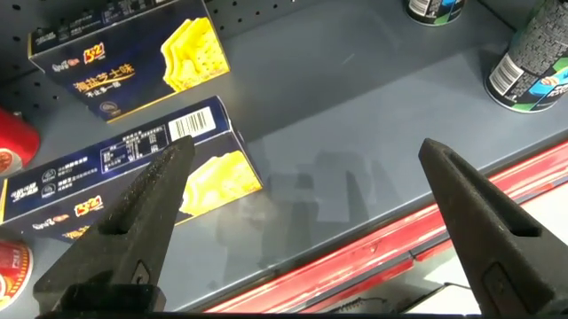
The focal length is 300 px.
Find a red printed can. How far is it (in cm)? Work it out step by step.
Pixel: (16, 260)
Endpoints: (16, 243), (16, 298)
Apparent size = 298 − 243 = 55 px
Physical size ≈ 4.8 cm
Distance from the camera = focal length × physical size / apparent size = 300 × 4.8 / 55 = 26.2 cm
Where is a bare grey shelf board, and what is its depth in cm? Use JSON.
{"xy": [351, 82], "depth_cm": 33.0}
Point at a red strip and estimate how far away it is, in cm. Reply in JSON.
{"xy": [525, 180], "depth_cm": 27.5}
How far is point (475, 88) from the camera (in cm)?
31.2
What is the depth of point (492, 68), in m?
0.308
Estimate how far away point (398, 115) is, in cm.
30.6
